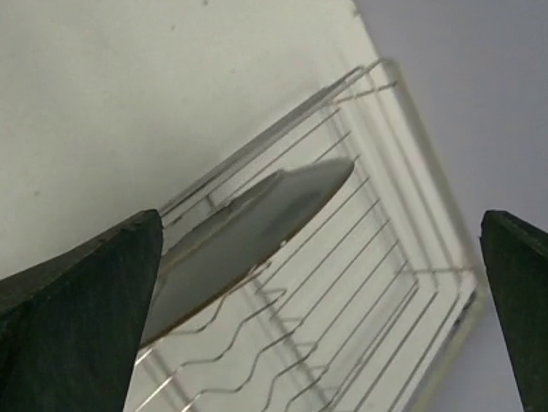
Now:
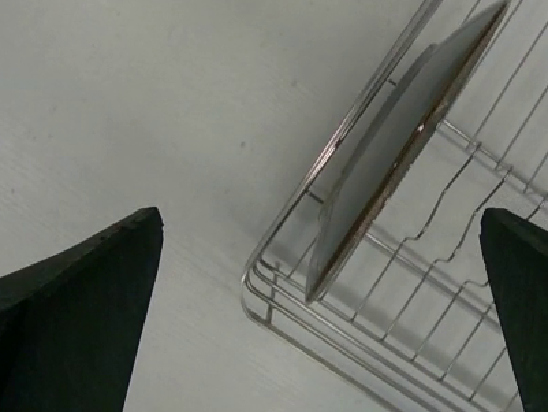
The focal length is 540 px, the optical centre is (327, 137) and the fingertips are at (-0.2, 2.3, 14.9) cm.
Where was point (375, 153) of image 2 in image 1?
[224, 251]
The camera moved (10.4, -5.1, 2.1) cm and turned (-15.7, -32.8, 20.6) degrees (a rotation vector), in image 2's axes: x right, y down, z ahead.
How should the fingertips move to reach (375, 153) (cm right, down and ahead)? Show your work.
Match in image 1: (224, 251)
Lens distortion: small
With the camera's turn undone = (224, 251) rotated by (15.7, 32.8, -20.6) degrees = (562, 74)
Parallax in x = 562 - 375 = 187 px
Pixels from centre = 562 - 327 = 235 px
Depth = (focal length * move right - pixels from centre * move ahead) / parallax = (540 * 10.4 - 235 * 2.1) / 187 = (5616 - 493.5) / 187 = 5122.5 / 187 = 27.4 cm
Right of the camera = (x - centre x) * depth / focal length = (375 - 327) * 27.4 / 540 = 2.4 cm
Down from the camera = (y - centre y) * depth / focal length = (153 - 137) * 27.4 / 540 = 0.8 cm
From the fingertips = (right, down, depth) - fingertips = (2.4, 0.8, 27.4) - (-0.2, 2.3, 14.9) = (2.6, -1.5, 12.5) cm
If I closed now, would that point be between the fingertips? no
